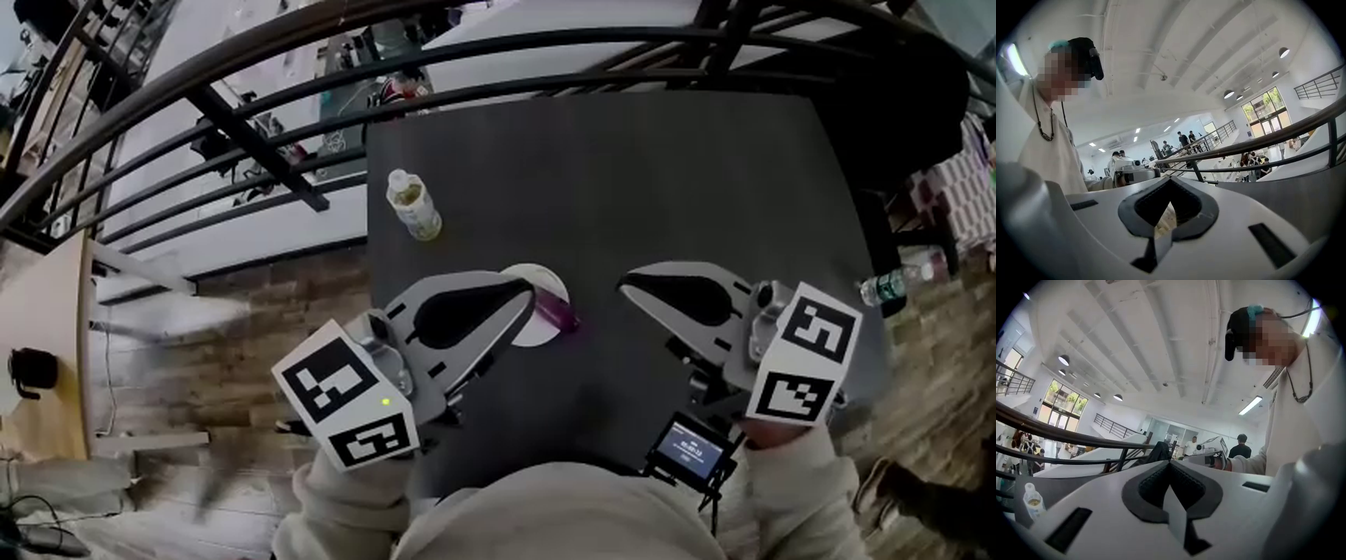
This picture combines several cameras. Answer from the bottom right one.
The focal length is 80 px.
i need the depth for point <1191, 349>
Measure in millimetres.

1804 millimetres

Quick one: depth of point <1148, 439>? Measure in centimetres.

383.0 centimetres

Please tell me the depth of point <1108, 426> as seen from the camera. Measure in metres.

4.966 metres

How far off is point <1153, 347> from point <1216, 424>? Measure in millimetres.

3869 millimetres

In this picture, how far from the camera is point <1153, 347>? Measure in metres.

2.110 metres

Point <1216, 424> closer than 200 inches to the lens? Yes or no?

yes

